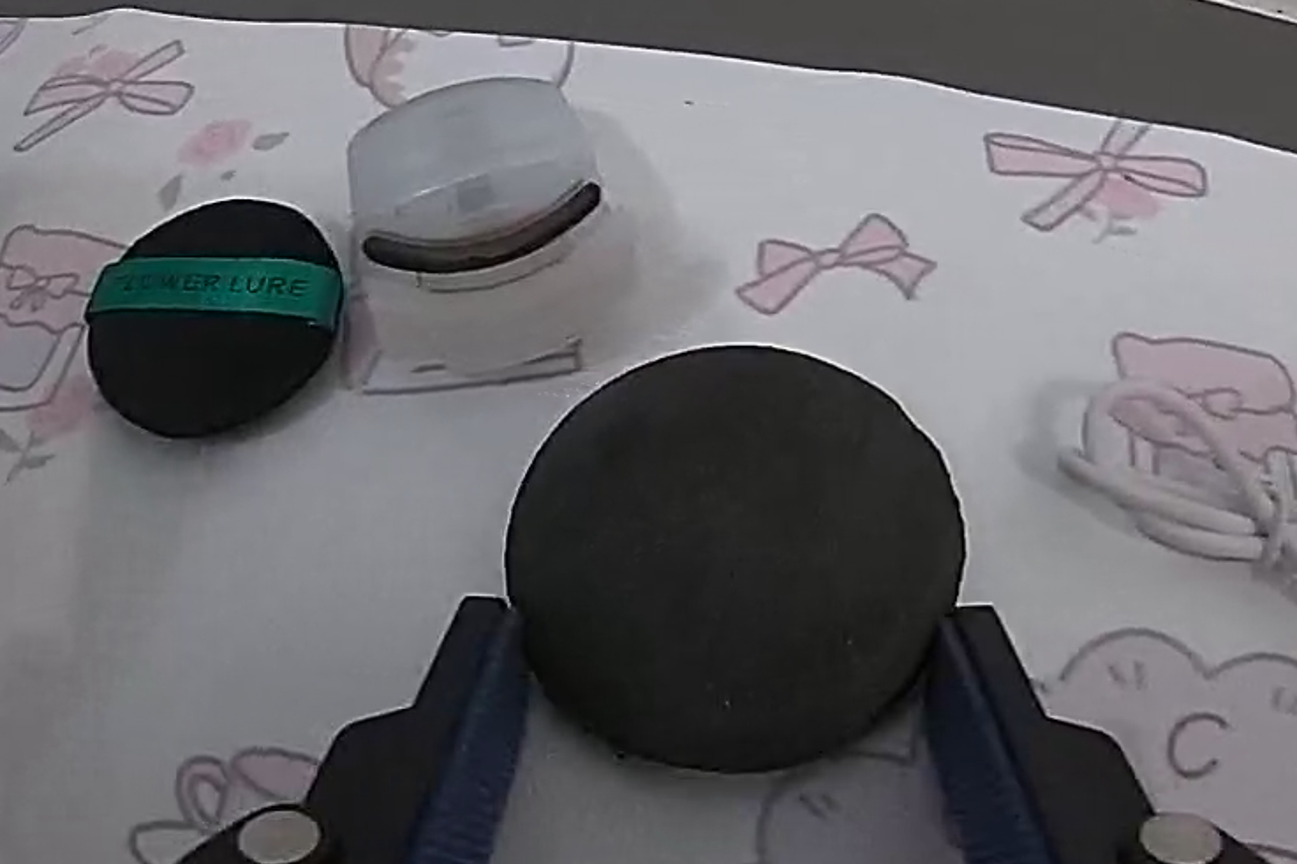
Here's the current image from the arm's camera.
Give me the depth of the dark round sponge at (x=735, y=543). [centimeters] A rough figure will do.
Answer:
12 centimeters
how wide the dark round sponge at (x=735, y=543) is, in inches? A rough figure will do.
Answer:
2 inches
